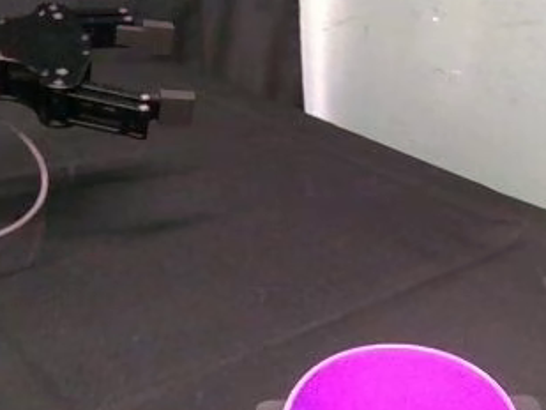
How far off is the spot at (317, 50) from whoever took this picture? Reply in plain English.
Relative to the camera, the spot at (317, 50) sits at a depth of 1122 millimeters.
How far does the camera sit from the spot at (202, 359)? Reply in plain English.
The spot at (202, 359) sits 325 millimeters from the camera.
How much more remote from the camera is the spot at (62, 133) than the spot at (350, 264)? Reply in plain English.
Subtracting the depth of the spot at (350, 264) from that of the spot at (62, 133) gives 214 millimeters.
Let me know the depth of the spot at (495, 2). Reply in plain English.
The camera is separated from the spot at (495, 2) by 831 millimeters.
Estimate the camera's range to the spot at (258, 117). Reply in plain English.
The estimated depth of the spot at (258, 117) from the camera is 696 millimeters.
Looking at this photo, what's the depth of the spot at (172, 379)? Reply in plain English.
From where the picture was taken, the spot at (172, 379) is about 311 millimeters away.
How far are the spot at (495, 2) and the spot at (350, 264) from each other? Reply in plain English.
A string stretched from the spot at (495, 2) to the spot at (350, 264) would measure 554 millimeters.
